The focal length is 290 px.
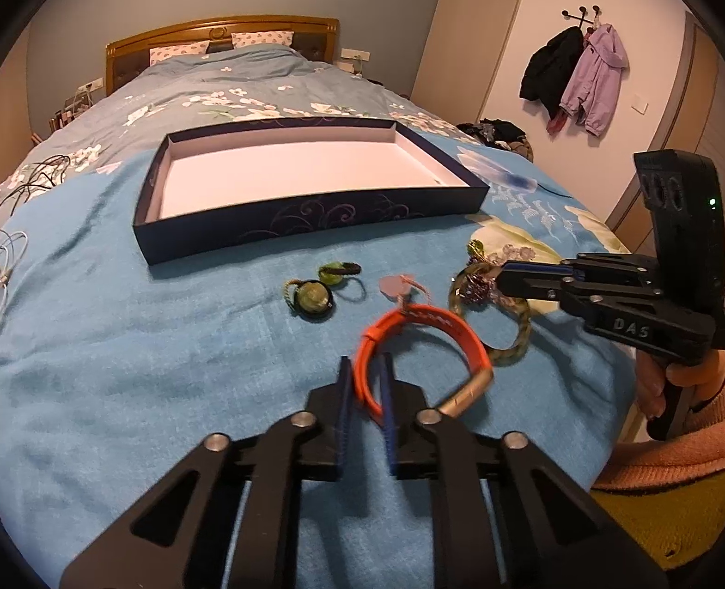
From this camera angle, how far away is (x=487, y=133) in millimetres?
1402

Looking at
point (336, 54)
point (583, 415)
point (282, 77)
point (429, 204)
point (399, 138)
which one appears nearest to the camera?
point (583, 415)

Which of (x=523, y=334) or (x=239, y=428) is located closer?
(x=239, y=428)

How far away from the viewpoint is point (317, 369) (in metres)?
0.131

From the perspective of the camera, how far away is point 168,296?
0.136 m

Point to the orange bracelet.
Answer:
[421,335]

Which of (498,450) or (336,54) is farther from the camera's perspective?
(336,54)

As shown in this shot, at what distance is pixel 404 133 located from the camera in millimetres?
333

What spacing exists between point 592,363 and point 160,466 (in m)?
0.281

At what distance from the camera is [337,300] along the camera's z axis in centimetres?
16.1

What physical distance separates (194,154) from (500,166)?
0.447 m

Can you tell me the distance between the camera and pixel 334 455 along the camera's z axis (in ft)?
0.220

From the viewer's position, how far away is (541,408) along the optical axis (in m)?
0.136

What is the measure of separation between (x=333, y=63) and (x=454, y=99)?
102.2 centimetres

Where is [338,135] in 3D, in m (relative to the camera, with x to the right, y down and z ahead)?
(-0.031, -0.199, 0.316)

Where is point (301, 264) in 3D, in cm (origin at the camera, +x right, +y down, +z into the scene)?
(-3.8, -1.9, 17.4)

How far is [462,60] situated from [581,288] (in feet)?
7.899

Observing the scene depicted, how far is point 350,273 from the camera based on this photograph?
6.54 inches
